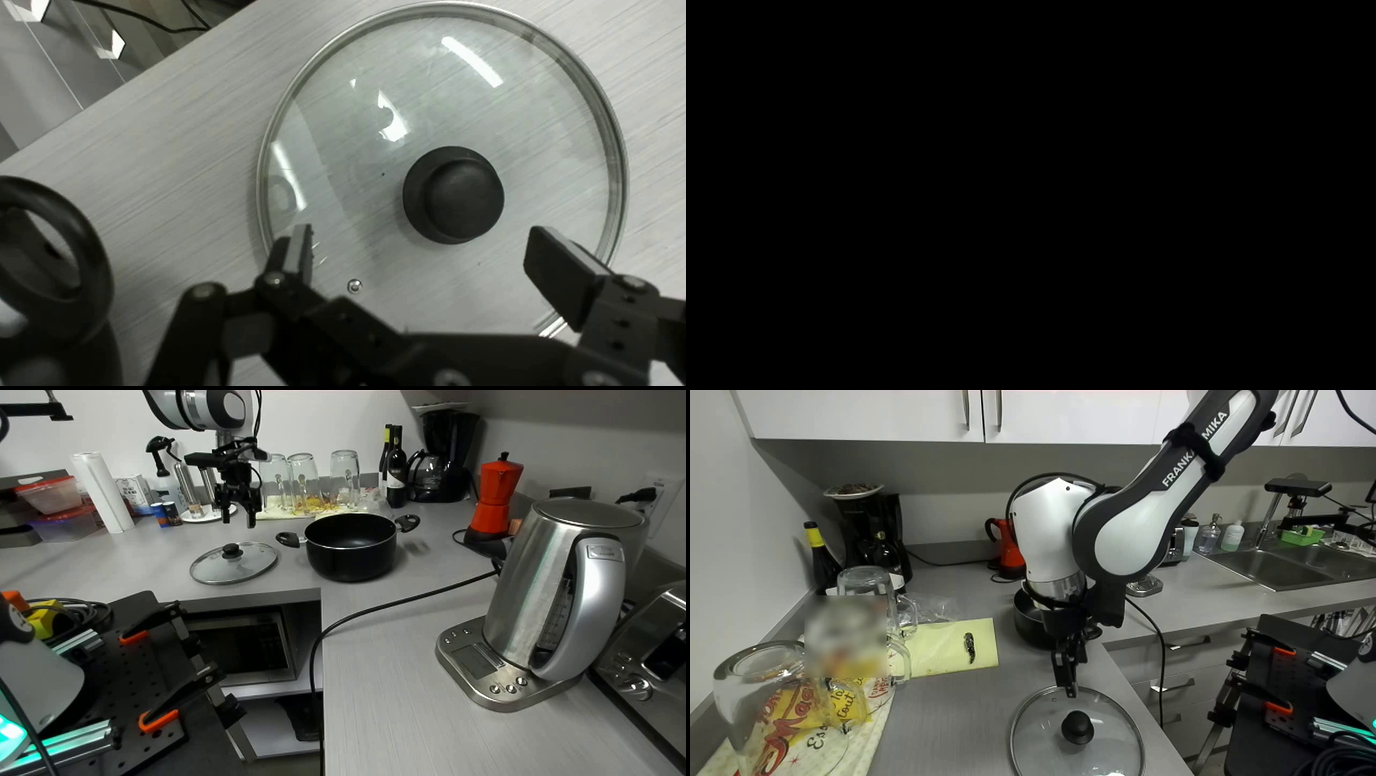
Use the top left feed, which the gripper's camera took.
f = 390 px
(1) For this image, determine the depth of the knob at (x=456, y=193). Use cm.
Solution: 23.9
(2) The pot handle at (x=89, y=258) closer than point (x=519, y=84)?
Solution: Yes
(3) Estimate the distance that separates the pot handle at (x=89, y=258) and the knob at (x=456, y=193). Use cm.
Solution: 19.1
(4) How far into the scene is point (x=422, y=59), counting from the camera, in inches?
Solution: 10.9
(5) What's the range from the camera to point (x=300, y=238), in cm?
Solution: 14.0
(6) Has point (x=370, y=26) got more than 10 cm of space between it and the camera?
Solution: Yes
